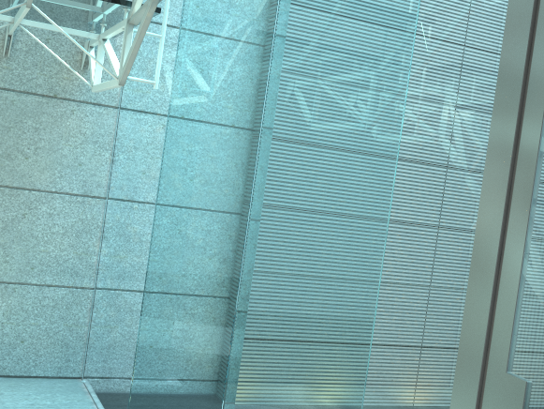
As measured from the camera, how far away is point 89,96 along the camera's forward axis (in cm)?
369

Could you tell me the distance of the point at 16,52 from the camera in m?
3.58

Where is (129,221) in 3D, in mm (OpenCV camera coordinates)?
(-540, 66, 3236)

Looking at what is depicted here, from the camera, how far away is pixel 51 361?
3.73m

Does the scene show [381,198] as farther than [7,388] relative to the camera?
No

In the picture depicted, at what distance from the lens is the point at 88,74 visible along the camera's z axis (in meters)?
3.69

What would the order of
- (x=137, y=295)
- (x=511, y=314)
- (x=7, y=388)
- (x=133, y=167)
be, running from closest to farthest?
(x=511, y=314), (x=137, y=295), (x=133, y=167), (x=7, y=388)

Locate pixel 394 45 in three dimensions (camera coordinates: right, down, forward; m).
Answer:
(0.21, -0.27, 1.42)

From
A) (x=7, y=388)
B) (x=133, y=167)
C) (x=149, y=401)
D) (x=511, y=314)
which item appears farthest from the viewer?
(x=7, y=388)

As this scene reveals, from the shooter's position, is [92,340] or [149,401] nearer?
[149,401]

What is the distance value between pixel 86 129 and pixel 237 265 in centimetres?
188

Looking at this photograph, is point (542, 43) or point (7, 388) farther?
point (7, 388)

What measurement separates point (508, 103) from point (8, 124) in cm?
289

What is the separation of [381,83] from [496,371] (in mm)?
594

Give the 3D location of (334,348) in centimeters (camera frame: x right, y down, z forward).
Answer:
(11, 26, 149)

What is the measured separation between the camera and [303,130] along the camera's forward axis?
5.73 ft

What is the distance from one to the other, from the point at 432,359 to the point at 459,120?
1.16 feet

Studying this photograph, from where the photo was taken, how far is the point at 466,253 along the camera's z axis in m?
1.15

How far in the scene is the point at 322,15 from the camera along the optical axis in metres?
1.72

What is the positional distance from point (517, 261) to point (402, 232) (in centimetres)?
31

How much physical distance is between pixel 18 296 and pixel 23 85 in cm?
90

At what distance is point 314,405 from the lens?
155cm

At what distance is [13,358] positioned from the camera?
367cm
